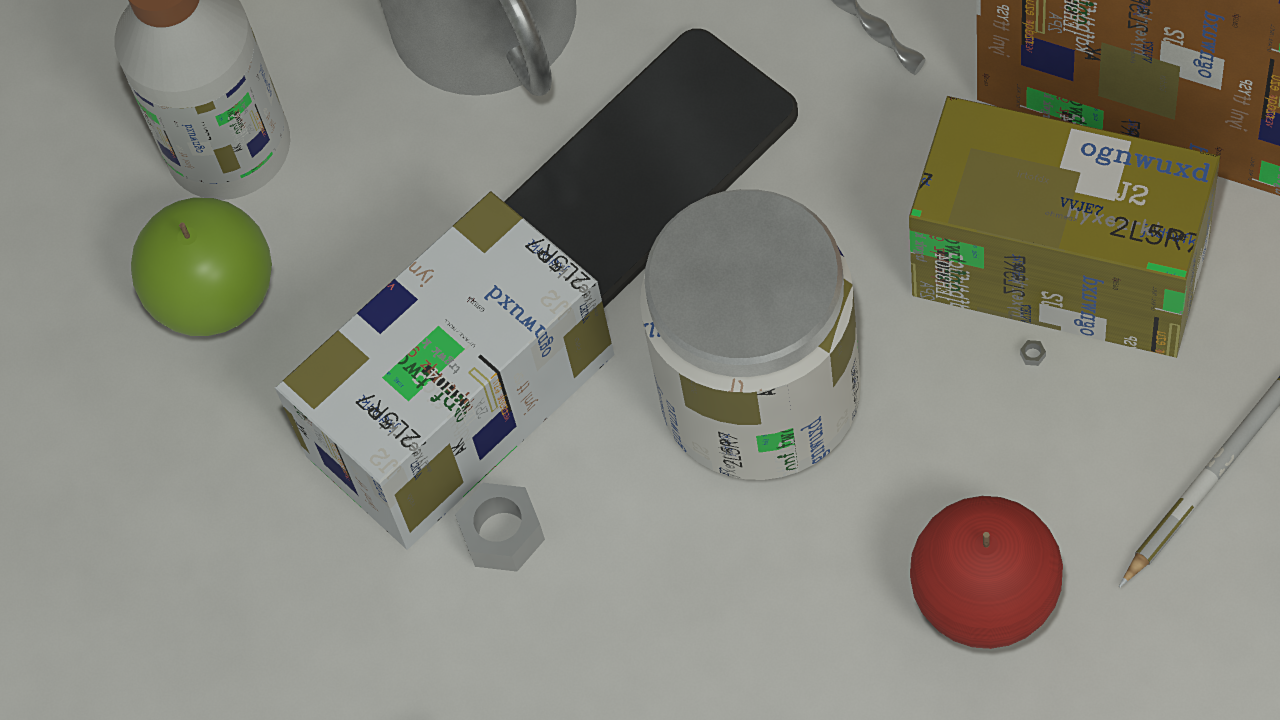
distance the jar at pixel <752, 334> and the surface at <244, 154>
(in feet) Approximately 1ft.
camera to the box at pixel <1062, 225> distance pls
(in feet) The depth is 4ft.
What's the range from the camera to the phone at pixel <654, 156> (feet)? It's roughly 5ft from the lens.
